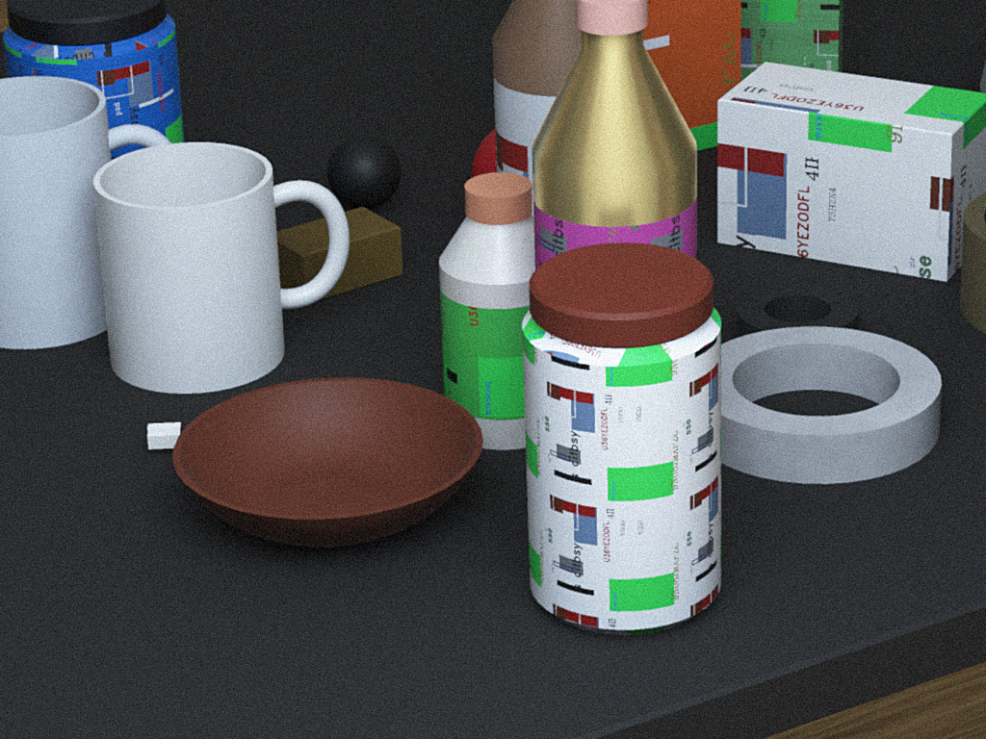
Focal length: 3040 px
I want to know how far the bowl at (328,459) is from the camera.
Answer: approximately 1.37 metres
The mug at (53,208) closer than the jar at (623,437)?
Answer: no
Depth of the spot at pixel (507,22) from the viewer?
Answer: approximately 1.48 metres
how far is the mug at (53,208) from the bowl at (328,459) in real life
Answer: approximately 0.21 metres
Going by depth from the camera, is the spot at pixel (33,206) the nearer one relative to the spot at pixel (418,721)?
Answer: no
How far is the spot at pixel (273,578) from where the picture was taken?
Answer: approximately 1.28 metres
Looking at this photo, what's the depth of the spot at pixel (538,13)?
Answer: approximately 1.47 metres
how far away is the spot at pixel (757,403) from the camera in this shot
Answer: approximately 1.41 metres
